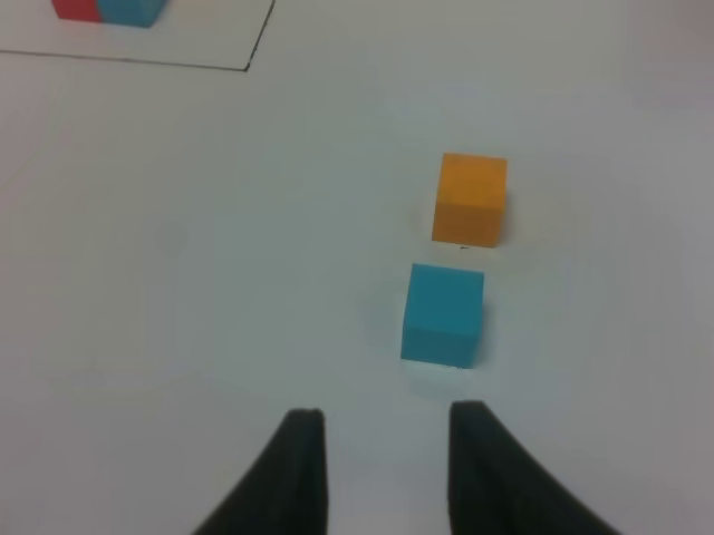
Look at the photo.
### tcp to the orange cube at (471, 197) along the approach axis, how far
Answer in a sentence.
I'd say 291 mm.

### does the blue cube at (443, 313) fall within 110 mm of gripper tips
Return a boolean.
false

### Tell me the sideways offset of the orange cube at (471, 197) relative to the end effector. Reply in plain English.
Roughly 67 mm to the right for the orange cube at (471, 197).

